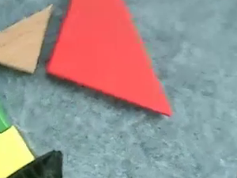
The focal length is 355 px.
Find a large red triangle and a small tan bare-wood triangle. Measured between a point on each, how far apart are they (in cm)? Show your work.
Large red triangle: pixel (100, 35), depth ≈ 17.3 cm
Small tan bare-wood triangle: pixel (12, 42), depth ≈ 16.9 cm
Difference across the image ≈ 4.2 cm
Depth difference = 17.3 - 16.9 = 0.4 cm
Distance = √(difference across the image² + depth difference²) = √(4.2² + 0.4²) = 4.2 cm
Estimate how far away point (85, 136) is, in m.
0.188
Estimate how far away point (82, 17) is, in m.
0.171
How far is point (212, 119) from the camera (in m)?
0.196
